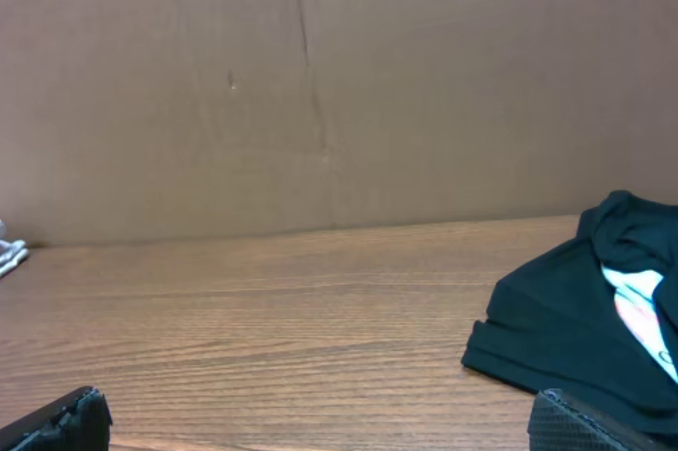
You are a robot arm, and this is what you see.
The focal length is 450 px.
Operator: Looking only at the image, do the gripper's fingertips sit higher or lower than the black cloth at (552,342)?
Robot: lower
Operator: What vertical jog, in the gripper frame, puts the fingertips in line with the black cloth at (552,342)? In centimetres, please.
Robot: 15 down
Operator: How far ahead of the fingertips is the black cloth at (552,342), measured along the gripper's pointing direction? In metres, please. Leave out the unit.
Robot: 0.23
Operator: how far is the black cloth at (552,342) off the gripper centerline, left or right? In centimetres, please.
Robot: 19 to the right
